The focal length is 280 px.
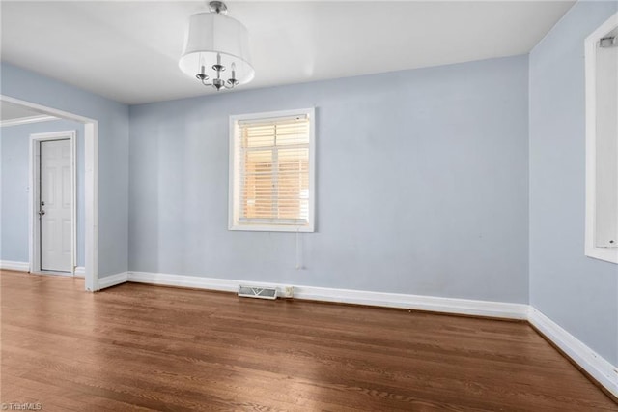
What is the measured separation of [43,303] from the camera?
10.9ft

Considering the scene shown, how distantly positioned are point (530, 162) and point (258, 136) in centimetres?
303

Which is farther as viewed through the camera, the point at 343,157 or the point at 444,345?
the point at 343,157

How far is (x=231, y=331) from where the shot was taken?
260cm

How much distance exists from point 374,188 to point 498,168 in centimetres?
124

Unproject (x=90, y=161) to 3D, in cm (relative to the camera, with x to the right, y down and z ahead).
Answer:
(-296, -61, 386)

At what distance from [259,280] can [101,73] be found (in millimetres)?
3061

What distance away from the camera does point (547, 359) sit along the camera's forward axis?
83.4 inches

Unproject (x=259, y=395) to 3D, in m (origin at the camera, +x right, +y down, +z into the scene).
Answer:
(-0.30, 1.13, 1.71)

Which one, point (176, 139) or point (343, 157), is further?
point (176, 139)

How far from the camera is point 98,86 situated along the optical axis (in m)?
3.64

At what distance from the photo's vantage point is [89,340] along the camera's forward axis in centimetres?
240

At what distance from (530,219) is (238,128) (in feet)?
11.4

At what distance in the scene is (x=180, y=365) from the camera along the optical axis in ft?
6.68

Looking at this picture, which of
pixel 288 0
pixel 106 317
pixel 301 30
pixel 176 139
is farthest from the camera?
pixel 176 139

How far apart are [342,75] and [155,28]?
6.27ft

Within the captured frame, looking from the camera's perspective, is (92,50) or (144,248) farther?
(144,248)

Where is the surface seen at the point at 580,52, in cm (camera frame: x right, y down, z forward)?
(195, -110, 205)

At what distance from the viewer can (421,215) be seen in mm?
3105

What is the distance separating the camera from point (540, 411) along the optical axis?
158cm

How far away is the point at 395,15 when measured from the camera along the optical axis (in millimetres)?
2246

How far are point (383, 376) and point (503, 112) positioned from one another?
8.91ft

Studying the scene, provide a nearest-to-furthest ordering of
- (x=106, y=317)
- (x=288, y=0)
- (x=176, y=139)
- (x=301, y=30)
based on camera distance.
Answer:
(x=288, y=0) → (x=301, y=30) → (x=106, y=317) → (x=176, y=139)
